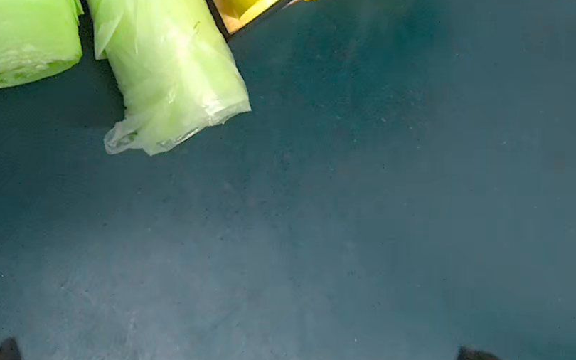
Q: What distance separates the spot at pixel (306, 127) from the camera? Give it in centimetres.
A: 29.1 centimetres.
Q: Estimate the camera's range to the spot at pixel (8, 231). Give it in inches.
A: 8.3 inches.
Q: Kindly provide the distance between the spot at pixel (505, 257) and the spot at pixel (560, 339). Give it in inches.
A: 2.9 inches.
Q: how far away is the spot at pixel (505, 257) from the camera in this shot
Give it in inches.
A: 14.5 inches.
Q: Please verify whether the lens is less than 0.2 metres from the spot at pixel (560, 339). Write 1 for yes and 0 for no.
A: 0
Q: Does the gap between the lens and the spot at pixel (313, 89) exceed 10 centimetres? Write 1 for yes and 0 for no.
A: 1
